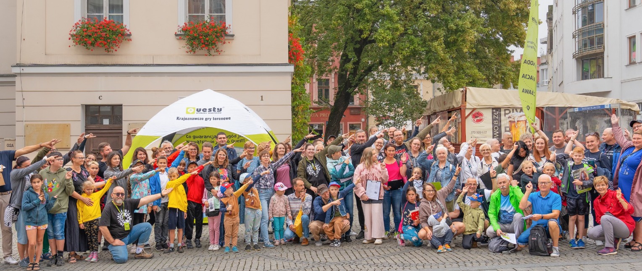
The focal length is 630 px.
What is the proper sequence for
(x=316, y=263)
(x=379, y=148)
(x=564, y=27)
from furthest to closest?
1. (x=564, y=27)
2. (x=379, y=148)
3. (x=316, y=263)

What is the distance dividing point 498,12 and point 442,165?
1644 centimetres

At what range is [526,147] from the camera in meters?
9.76

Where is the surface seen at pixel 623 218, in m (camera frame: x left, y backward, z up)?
(-4.17, -8.65, -1.15)

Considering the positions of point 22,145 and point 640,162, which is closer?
point 640,162

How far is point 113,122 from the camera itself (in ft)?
55.3

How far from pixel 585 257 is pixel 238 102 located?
7.52 metres

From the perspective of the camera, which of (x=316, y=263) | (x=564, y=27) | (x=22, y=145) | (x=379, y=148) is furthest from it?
(x=564, y=27)

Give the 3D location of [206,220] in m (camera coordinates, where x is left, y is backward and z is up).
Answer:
(2.24, -12.27, -1.66)

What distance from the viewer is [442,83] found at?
2296cm

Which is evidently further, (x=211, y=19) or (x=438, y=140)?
(x=211, y=19)

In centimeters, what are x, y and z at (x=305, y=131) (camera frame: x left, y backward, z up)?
(49, -1953, 14)

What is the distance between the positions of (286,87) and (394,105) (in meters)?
24.7

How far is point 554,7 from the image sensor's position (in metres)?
57.4

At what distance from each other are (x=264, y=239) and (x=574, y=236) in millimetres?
4704

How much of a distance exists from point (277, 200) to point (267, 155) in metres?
0.75

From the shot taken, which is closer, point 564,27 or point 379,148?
point 379,148

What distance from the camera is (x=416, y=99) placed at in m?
30.0

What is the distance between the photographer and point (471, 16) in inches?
866

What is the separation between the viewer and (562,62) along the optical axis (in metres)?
46.3

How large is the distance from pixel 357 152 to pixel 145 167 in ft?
11.7

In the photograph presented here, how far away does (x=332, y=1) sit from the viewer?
76.4 feet

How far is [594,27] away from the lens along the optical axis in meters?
37.2
